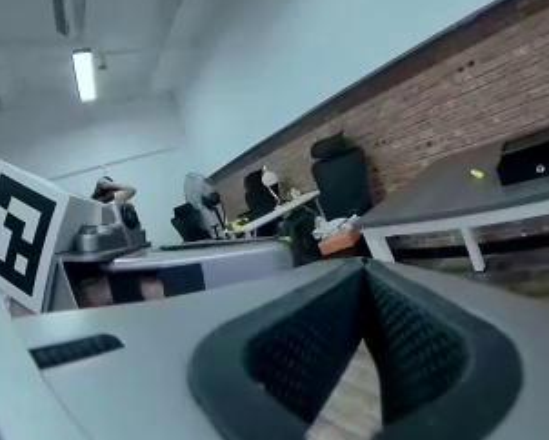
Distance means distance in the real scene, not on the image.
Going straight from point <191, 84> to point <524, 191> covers 4.25 m.
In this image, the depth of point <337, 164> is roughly 1.97 m.
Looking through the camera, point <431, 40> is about 1.06 m away.
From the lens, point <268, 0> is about 1.88 m away.
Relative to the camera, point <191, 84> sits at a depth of 3.81 m.
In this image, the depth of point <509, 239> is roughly 1.29 m.
